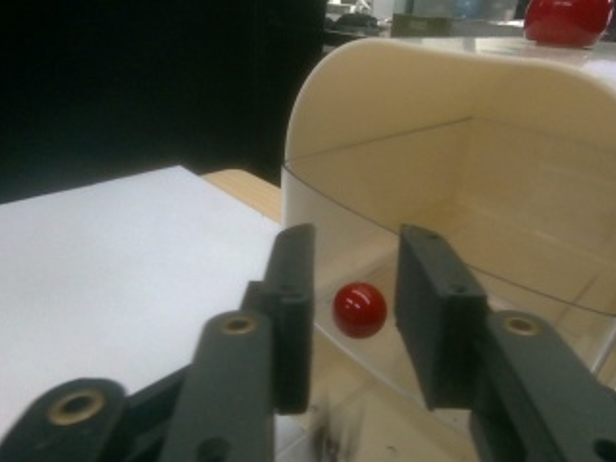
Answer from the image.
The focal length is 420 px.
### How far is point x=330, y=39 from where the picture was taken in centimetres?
119.9 centimeters

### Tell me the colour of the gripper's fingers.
The gripper's fingers are dark grey.

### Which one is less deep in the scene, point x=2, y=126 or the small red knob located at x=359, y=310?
The small red knob located at x=359, y=310

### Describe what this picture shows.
A dark gripper's two fingers are in front of a cream-coloured bin with a clear front panel and a small shiny red ball-like object, with a white sheet lying to the left.

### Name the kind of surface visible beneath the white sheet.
A light wooden surface.

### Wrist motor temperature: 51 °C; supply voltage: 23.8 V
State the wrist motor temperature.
51 °C

